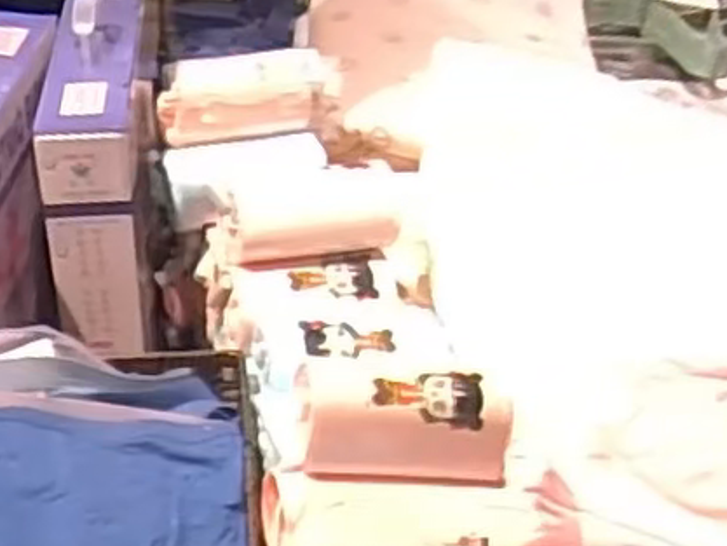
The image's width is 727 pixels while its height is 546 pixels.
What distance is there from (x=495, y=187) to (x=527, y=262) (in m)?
0.115

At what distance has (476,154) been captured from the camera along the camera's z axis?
137.9 centimetres

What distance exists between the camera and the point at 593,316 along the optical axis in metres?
1.197

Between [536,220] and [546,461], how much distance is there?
1.156ft

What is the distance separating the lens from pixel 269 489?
0.901 meters

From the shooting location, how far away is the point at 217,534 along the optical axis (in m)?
0.880

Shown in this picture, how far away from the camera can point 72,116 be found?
1.059 metres

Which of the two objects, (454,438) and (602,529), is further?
(602,529)

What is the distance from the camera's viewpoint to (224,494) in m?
0.901

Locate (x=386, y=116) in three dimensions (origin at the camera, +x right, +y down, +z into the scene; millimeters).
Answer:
(23, -184, 1379)

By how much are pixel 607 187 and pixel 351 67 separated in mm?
347

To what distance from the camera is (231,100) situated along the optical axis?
1127 mm

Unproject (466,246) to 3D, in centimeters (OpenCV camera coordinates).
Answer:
(10.8, -2.6, 126.3)

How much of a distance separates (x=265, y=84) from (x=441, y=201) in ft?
0.861

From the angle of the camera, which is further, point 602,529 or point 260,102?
point 260,102

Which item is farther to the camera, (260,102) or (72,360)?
(260,102)

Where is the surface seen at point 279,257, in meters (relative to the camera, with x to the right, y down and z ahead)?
(-0.080, -0.015, 1.067)

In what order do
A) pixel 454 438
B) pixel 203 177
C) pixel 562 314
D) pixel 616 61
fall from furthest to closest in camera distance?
pixel 616 61 → pixel 562 314 → pixel 203 177 → pixel 454 438

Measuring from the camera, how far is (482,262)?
4.111ft

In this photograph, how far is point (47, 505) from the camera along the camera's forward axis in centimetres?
84.1

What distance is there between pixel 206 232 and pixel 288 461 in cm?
31.6

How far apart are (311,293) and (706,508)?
1.279 feet

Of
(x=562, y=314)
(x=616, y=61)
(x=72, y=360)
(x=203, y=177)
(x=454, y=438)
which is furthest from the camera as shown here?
(x=616, y=61)
